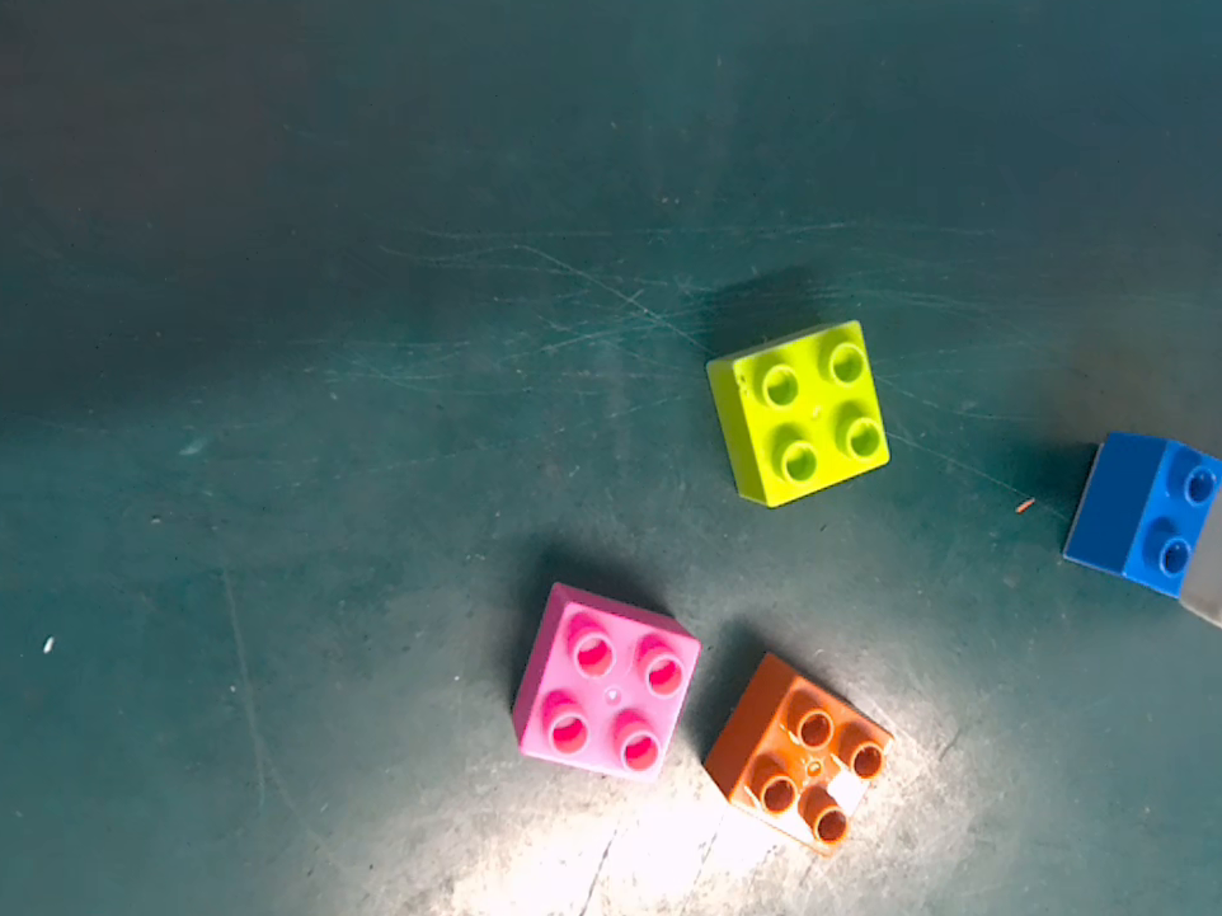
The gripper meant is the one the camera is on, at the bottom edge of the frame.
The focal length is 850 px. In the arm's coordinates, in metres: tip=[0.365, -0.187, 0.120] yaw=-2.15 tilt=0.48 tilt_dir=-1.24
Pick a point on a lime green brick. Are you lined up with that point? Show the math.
Lime green brick: pixel (799, 413)
Going straight down, the gripper lands at: (578, 649)
Offset right in the picture ≈ 0.049 m
Offset up in the picture ≈ 0.044 m
Picture right, in the arm's axes = (cos(yaw), sin(yaw)) = (cos(-2.15), sin(-2.15)) = (-0.547, -0.837)
Picture up, in the arm's axes = (-sin(yaw), cos(yaw)) = (0.837, -0.547)
Move = offset right × picture right + offset up × picture up = 0.049 × (-0.547, -0.837) + 0.044 × (0.837, -0.547) = (0.010, -0.065) m
Goal = tip + move = (0.365, -0.187) + (0.010, -0.065) = (0.375, -0.252) m
Length of the move = √(0.010² + (-0.065)²) = 0.066 m
Lined up (within 0.02 m)? 0.066 ≥ 0.02, so no
